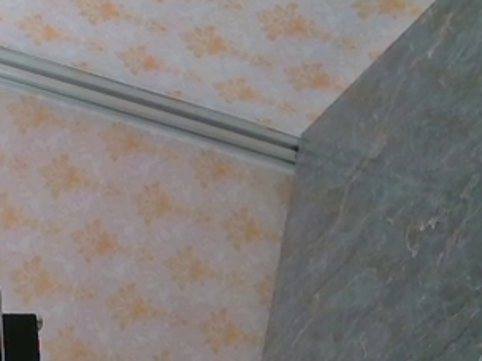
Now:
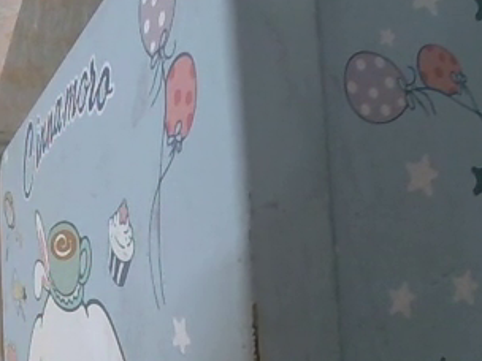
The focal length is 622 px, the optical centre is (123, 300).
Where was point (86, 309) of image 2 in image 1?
out of view
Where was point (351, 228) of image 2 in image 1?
out of view
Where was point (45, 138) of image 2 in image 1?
out of view
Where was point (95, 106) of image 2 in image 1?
out of view
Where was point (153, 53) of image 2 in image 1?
out of view
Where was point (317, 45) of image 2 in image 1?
out of view
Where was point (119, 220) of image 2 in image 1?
out of view
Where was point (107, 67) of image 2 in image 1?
out of view
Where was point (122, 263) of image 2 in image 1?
out of view
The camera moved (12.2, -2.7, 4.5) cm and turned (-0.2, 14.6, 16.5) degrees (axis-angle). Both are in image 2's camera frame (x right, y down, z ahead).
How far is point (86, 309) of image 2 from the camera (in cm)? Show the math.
Same point in image 1: out of view, so can't triangulate
Estimated depth ≈ 14.0 cm
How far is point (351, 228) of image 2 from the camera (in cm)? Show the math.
Same point in image 1: out of view, so can't triangulate
Estimated depth ≈ 9.3 cm
